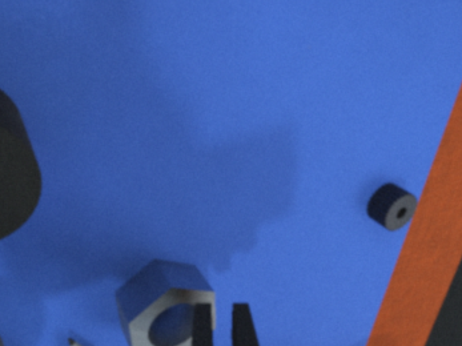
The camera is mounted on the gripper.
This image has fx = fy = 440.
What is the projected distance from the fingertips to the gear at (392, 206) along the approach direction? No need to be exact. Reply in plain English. In the pointing direction, the distance still to close between the jaws and the gear at (392, 206) is 6 centimeters.
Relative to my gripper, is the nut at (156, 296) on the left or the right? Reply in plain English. Horizontally, the nut at (156, 296) is offset from the gripper to the left.
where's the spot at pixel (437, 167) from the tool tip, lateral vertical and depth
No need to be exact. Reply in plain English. The move that takes the tool tip to the spot at pixel (437, 167), in its own frame, is 13 centimeters to the right, 3 centimeters up and 9 centimeters forward.
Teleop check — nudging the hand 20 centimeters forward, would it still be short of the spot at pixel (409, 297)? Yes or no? No
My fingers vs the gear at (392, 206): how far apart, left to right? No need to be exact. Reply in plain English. For the fingers to line up with the gear at (392, 206), the hand should shift 9 centimeters to the right.
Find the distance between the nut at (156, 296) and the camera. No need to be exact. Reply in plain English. The depth of the nut at (156, 296) is 18 centimeters.
